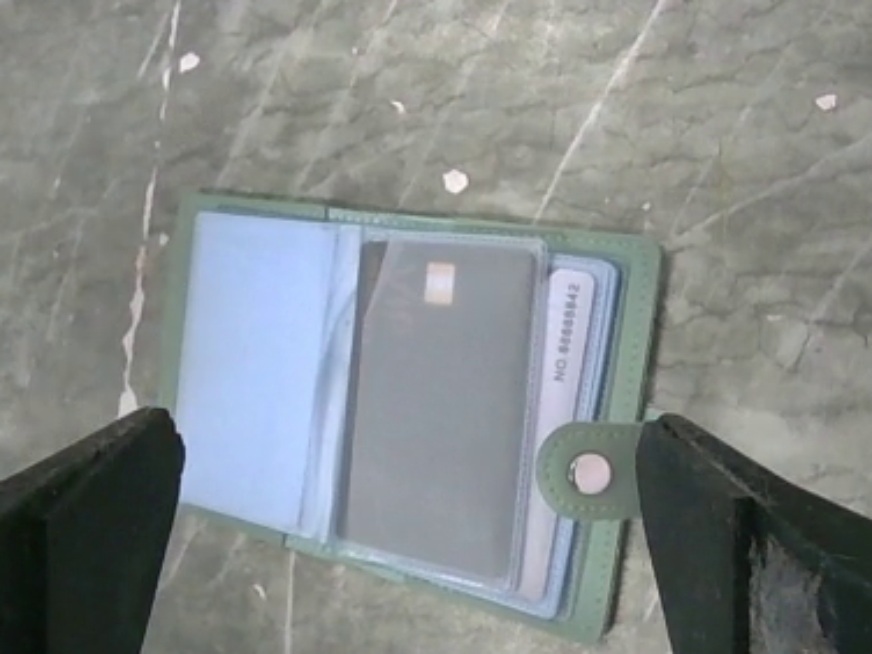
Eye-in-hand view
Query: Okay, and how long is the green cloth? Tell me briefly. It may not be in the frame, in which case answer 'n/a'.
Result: n/a
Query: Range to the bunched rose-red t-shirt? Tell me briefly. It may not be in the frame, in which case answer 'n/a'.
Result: n/a
